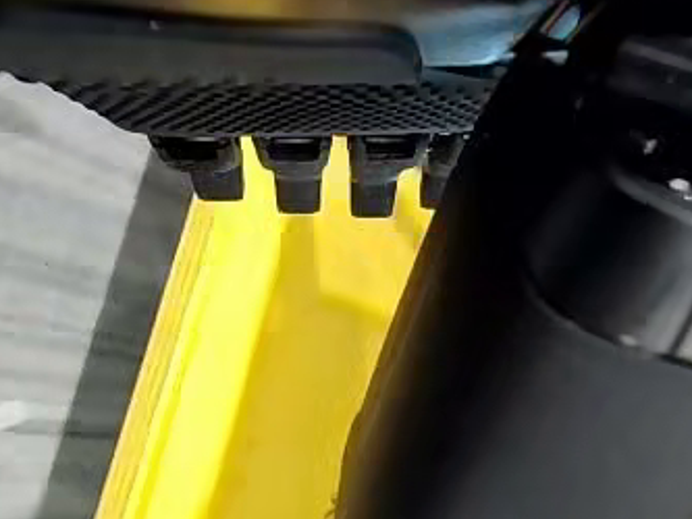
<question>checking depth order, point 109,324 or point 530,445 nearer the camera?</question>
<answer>point 530,445</answer>
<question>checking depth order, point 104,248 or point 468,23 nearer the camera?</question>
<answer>point 468,23</answer>
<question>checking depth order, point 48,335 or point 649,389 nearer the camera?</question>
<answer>point 649,389</answer>
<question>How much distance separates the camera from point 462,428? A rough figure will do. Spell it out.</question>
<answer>three inches</answer>
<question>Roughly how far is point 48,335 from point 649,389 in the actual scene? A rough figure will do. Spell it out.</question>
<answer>thirty inches</answer>
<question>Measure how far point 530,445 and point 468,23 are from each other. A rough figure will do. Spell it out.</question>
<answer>two inches</answer>
